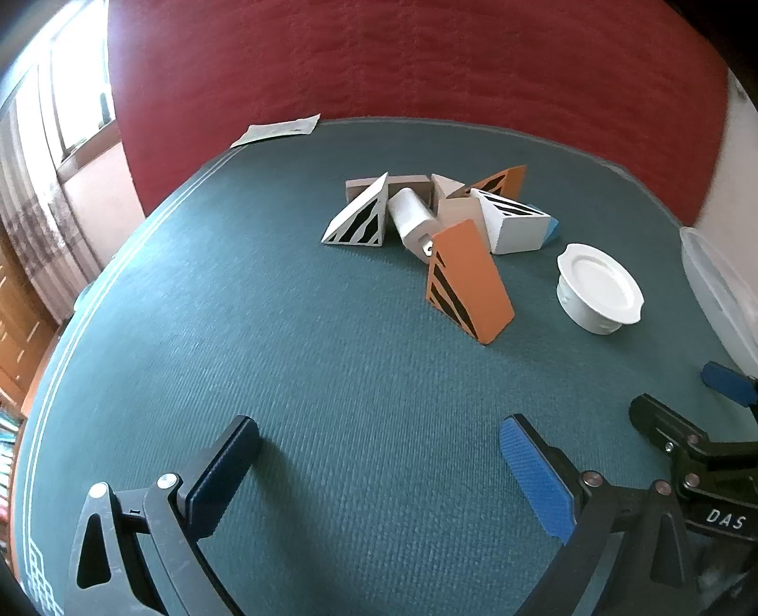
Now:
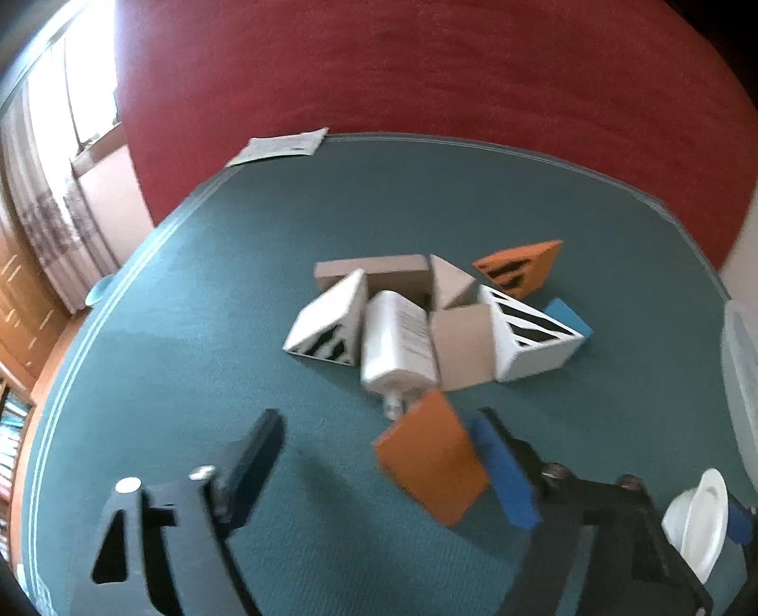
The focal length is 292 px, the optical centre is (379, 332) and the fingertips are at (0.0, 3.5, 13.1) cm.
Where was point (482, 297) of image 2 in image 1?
[472, 193]
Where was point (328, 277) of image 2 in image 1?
[356, 187]
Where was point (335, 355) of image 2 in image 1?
[367, 235]
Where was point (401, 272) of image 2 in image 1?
[411, 183]
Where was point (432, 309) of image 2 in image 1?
[437, 204]
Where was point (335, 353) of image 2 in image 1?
[367, 233]
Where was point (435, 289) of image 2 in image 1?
[437, 192]
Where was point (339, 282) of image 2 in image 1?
[366, 188]
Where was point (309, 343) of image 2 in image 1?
[346, 226]
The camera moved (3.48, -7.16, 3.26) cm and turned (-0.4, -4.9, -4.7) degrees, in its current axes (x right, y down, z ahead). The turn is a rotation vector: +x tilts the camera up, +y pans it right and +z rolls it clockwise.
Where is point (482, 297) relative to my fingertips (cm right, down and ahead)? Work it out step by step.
Match in image 1: (472, 193)
Lens distortion: too large to triangulate
Depth by eye ≈ 13.7 cm
Right of the camera ≈ 5.1 cm
Down from the camera ≈ -1.7 cm
From the fingertips = (right, down, depth) - fingertips = (5.1, -1.7, 13.7) - (0.0, 3.5, 13.1) = (5.1, -5.2, 0.6) cm
If I closed now, would that point be between the fingertips? no
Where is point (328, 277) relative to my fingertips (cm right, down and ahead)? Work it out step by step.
Match in image 1: (356, 187)
Lens distortion: too large to triangulate
Depth by eye ≈ 15.1 cm
Right of the camera = (x - centre x) * depth / focal length = (328 - 379) * 15.1 / 292 = -2.6 cm
Down from the camera = (y - centre y) * depth / focal length = (277 - 332) * 15.1 / 292 = -2.8 cm
From the fingertips = (right, down, depth) - fingertips = (-2.6, -2.8, 15.1) - (0.0, 3.5, 13.1) = (-2.6, -6.3, 2.0) cm
If I closed now, would that point be between the fingertips? no
